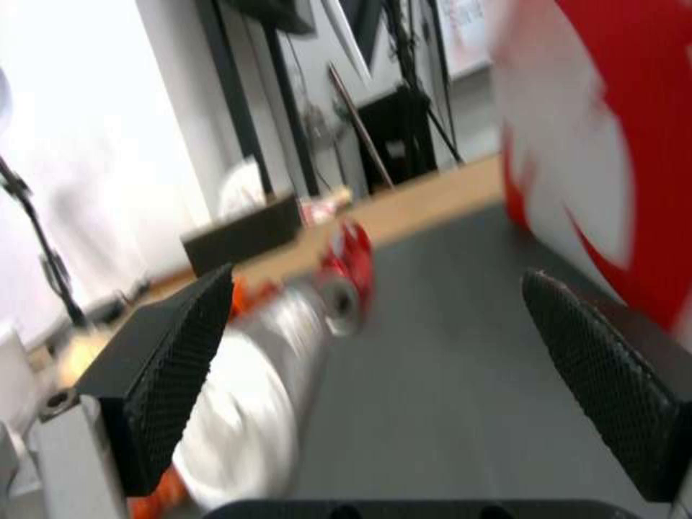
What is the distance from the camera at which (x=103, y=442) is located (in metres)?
0.065

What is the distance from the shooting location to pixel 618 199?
0.215 meters

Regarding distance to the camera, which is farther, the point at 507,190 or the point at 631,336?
the point at 507,190

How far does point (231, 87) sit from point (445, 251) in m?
0.686

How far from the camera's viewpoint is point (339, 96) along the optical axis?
8.569ft

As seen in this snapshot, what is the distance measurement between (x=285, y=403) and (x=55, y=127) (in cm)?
91.4

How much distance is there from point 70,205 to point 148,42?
37.8cm

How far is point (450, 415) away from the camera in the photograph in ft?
0.785

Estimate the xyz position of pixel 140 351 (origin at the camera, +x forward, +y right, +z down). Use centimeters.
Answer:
(7.8, -4.6, 1.5)

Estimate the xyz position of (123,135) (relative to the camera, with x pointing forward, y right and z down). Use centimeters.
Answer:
(79.6, -50.8, -22.2)

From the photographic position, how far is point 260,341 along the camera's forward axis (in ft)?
0.769

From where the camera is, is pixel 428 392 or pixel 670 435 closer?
pixel 670 435

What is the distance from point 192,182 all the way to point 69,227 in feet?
1.175

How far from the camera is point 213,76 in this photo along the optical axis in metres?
0.955

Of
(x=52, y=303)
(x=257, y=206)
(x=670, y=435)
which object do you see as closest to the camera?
(x=670, y=435)

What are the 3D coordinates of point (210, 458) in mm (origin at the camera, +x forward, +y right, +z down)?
(224, -86, 93)

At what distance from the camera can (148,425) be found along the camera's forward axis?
2.87 inches

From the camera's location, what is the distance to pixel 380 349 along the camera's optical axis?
1.071 feet

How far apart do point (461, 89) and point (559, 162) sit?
2.546 metres

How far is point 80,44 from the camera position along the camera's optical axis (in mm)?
747

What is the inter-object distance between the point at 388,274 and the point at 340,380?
16.0 centimetres

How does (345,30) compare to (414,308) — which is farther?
(345,30)

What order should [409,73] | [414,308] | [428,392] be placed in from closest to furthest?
[428,392], [414,308], [409,73]
